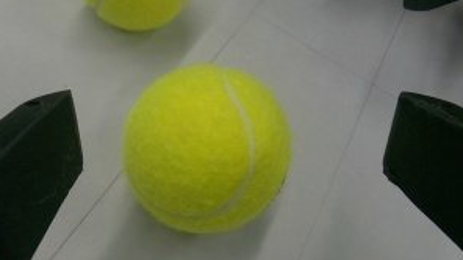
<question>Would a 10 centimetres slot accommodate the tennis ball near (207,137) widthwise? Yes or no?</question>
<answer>yes</answer>
